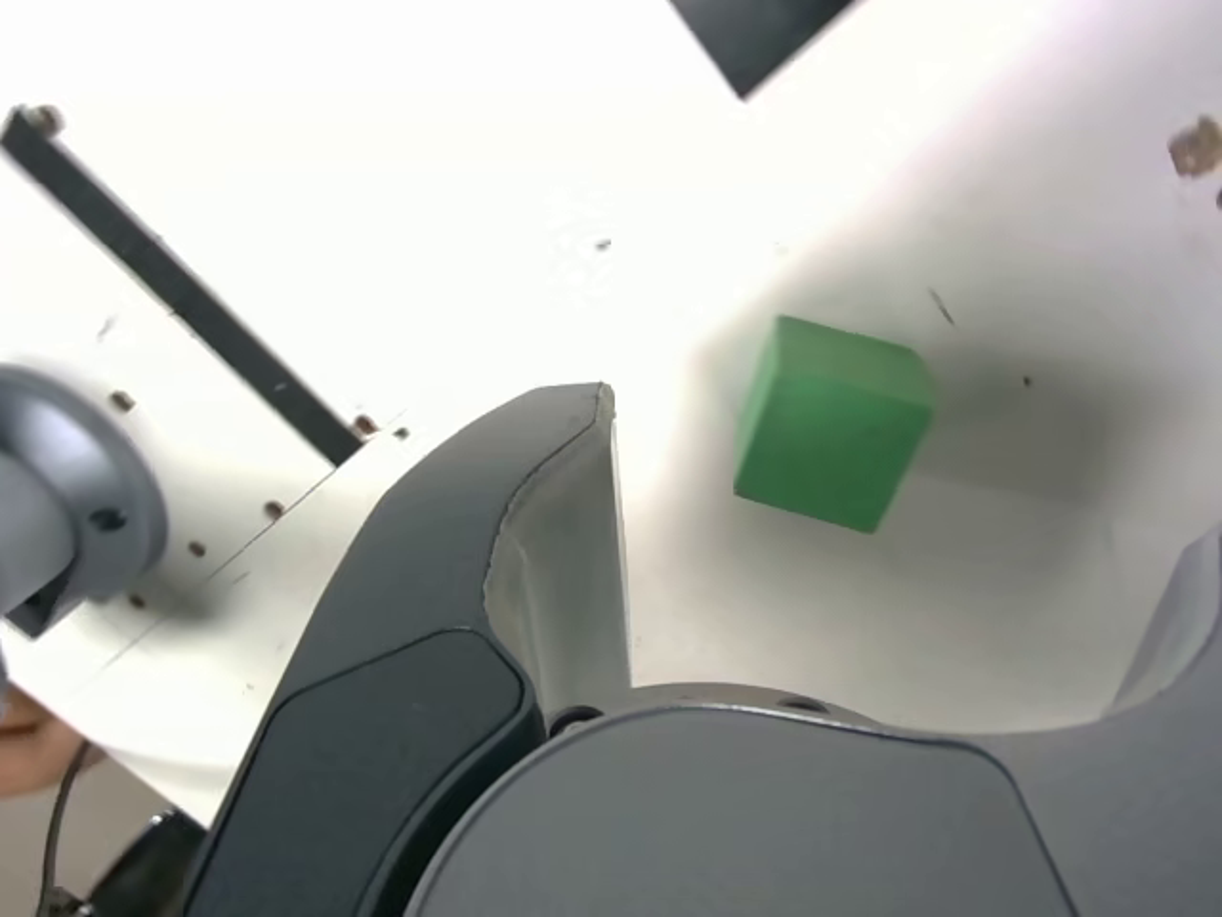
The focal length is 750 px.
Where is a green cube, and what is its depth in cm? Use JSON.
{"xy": [835, 421], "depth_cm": 18.3}
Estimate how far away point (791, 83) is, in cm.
18.5
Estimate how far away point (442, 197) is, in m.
0.22
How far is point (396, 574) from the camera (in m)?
0.08
